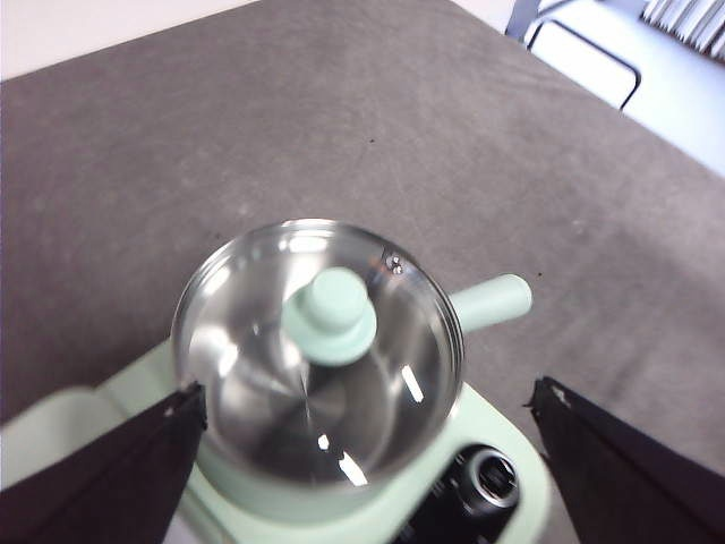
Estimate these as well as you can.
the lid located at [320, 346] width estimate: 15.2cm
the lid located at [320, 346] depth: 25.4cm
